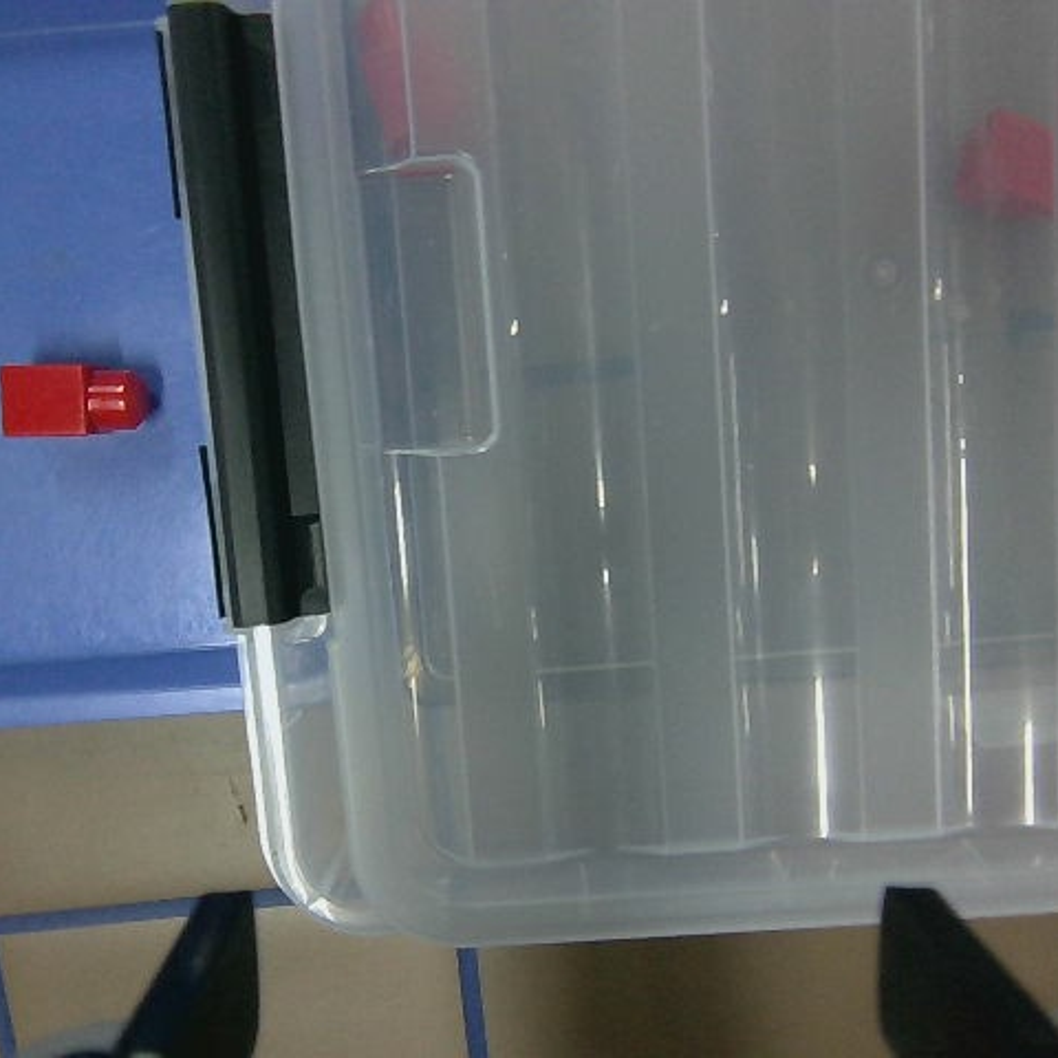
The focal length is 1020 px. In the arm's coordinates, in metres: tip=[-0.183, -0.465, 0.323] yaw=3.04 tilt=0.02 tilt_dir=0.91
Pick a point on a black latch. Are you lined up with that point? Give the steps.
Black latch: pixel (217, 54)
Where the gripper would land: (530, 568)
Gap right in the image ≈ -0.091 m
Gap up in the image ≈ 0.178 m
Image right, in the arm's axes = (cos(yaw), sin(yaw)) = (cos(3.04), sin(3.04)) = (-0.995, 0.101)
Image up, in the arm's axes = (-sin(yaw), cos(yaw)) = (-0.101, -0.995)
Move = gap right · image right + gap up · image up = -0.091 · (-0.995, 0.101) + 0.178 · (-0.101, -0.995) = (0.073, -0.186) m
New position = tip + move = (-0.183, -0.465) + (0.073, -0.186) = (-0.110, -0.651) m
Distance to move = √(0.073² + (-0.186)²) = 0.200 m
Lined up (within 0.02 m)? 0.200 ≥ 0.02, so no
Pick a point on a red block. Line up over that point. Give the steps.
Red block: pixel (45, 397)
Where the gripper would land: (530, 568)
Gap right in the image ≈ -0.211 m
Gap up in the image ≈ 0.082 m
Image right, in the arm's axes = (cos(yaw), sin(yaw)) = (cos(3.04), sin(3.04)) = (-0.995, 0.101)
Image up, in the arm's axes = (-sin(yaw), cos(yaw)) = (-0.101, -0.995)
Move = gap right · image right + gap up · image up = -0.211 · (-0.995, 0.101) + 0.082 · (-0.101, -0.995) = (0.202, -0.103) m
New position = tip + move = (-0.183, -0.465) + (0.202, -0.103) = (0.019, -0.568) m
Distance to move = √(0.202² + (-0.103)²) = 0.227 m
Lined up to begin with (within 0.02 m)? 0.227 ≥ 0.02, so no
